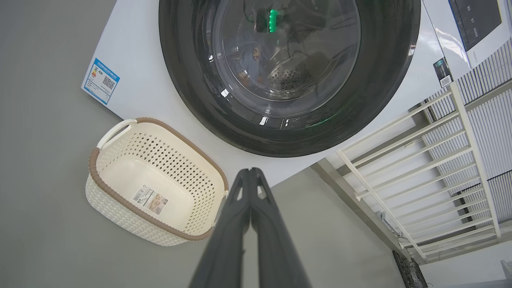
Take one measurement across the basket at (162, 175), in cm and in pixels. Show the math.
Actual size ≈ 23.1 cm
Endpoints: (127, 230), (186, 139)
Apparent size = √((186 − 127)² + (230 − 139)²) = 108 px
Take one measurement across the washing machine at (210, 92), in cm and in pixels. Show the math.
Actual size ≈ 80.0 cm
Endpoints: (87, 92), (433, 92)
Apparent size = 433 − 87 = 346 px
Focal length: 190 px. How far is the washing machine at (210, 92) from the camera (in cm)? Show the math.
Depth = focal length × actual size / apparent size = 190 × 80.0 / 346 = 43.9 cm
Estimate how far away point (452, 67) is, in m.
0.35
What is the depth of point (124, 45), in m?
0.40
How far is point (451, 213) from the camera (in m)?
1.73
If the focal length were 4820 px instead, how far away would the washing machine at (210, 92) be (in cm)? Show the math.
Depth = focal length × actual size / apparent size = 4820 × 80.0 / 346 = 1114.5 cm
